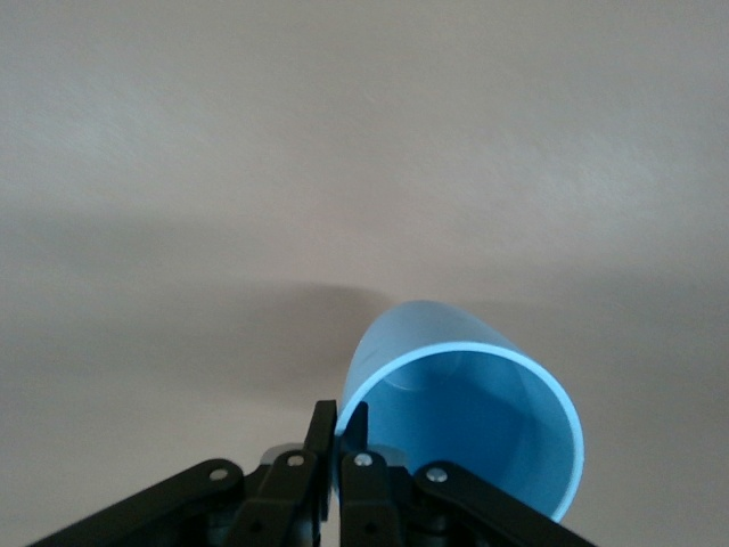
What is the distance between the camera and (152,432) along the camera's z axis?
29.0 cm

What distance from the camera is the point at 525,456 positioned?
154mm

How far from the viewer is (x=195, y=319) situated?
11.00 inches

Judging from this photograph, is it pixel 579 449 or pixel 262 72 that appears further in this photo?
pixel 262 72

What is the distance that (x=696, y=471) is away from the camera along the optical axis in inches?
12.06

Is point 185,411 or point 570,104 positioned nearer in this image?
point 570,104

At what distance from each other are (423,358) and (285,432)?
11.9 cm

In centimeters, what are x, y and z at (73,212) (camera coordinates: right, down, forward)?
(-18.0, -4.0, 26.7)

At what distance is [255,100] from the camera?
0.260 meters

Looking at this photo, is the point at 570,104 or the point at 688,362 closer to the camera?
the point at 570,104

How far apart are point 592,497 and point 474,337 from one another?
0.806 ft

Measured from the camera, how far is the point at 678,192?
0.909 feet

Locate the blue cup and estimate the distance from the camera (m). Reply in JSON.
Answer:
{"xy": [478, 421], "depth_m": 0.191}

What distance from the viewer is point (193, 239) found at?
272 mm

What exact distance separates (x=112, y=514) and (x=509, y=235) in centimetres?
24.5

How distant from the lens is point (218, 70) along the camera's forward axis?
0.843 ft

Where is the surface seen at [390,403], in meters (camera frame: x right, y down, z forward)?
(0.011, 0.063, 0.220)

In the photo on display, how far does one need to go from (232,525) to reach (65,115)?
10.63 inches
